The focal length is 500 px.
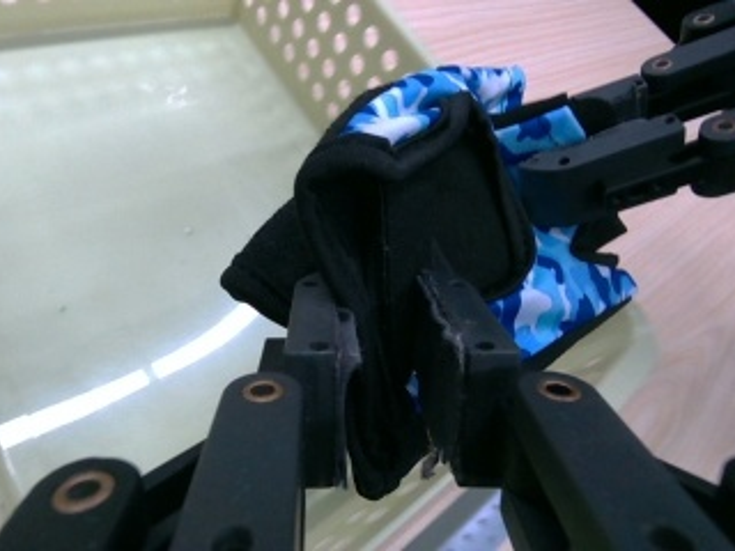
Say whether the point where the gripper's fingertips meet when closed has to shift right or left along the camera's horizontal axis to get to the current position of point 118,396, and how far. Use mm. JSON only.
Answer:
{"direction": "left", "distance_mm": 95}

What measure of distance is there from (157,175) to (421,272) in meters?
0.18

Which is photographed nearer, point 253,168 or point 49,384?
point 49,384

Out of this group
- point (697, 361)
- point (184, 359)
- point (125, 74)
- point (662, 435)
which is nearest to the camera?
point (184, 359)

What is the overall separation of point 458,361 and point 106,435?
5.94 inches

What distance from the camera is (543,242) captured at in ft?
0.47

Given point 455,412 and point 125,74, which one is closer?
point 455,412

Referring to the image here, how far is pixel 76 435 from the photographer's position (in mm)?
167

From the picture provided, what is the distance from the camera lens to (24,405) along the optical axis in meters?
0.16

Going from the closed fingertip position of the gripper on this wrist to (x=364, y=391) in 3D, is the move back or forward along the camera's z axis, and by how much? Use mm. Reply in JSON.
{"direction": "back", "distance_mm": 23}

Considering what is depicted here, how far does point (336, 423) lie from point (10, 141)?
0.21 m

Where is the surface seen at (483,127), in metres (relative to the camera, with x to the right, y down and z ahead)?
(0.024, -0.031, 0.105)

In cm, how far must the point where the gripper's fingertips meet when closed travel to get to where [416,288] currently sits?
2.0

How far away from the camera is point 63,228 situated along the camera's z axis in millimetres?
198

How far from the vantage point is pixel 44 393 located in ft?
0.55

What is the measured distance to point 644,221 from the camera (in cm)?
38.0

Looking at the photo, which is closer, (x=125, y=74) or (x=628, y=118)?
(x=628, y=118)

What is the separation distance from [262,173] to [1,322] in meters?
0.13

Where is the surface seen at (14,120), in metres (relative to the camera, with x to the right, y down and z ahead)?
(-0.156, -0.069, 0.210)

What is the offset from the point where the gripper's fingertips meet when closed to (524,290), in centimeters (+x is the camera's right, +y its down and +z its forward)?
(3.4, -0.4, 0.8)

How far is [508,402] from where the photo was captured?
0.232 ft

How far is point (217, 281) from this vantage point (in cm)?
21.6

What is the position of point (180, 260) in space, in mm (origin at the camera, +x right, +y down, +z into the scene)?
(-82, -7, 213)

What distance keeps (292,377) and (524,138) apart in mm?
105

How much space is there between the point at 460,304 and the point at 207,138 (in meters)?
0.20

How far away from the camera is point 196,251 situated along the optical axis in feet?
0.72

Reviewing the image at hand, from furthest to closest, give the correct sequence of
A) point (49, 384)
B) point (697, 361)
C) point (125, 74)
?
point (697, 361) → point (125, 74) → point (49, 384)
